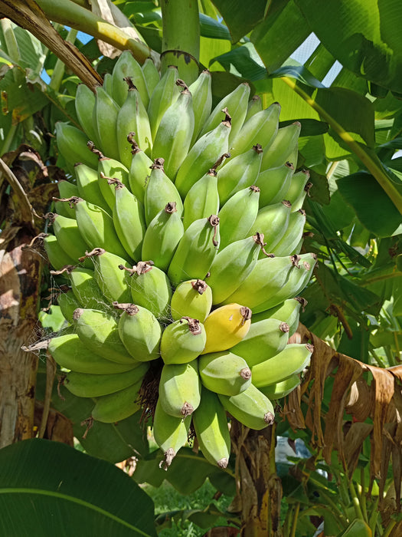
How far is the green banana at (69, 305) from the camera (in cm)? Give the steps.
Endpoints: (58, 295), (72, 323)
Physical size ≈ 6.3 cm
Size in pixels = √((72 - 58)² + (323 - 295)²) = 31 px
Focal length ≈ 450 px
Distance from the camera = focal length · physical size / size in pixels = 450 · 6.3 / 31 = 91.5 cm
